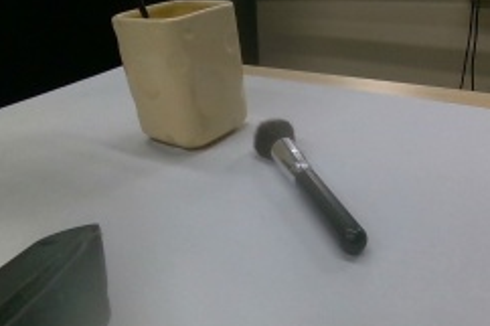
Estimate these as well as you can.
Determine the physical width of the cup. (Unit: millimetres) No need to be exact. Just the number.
99

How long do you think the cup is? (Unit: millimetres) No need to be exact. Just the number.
139

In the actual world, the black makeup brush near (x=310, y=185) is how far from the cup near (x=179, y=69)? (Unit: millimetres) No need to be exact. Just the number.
146

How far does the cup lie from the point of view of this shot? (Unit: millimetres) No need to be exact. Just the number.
342

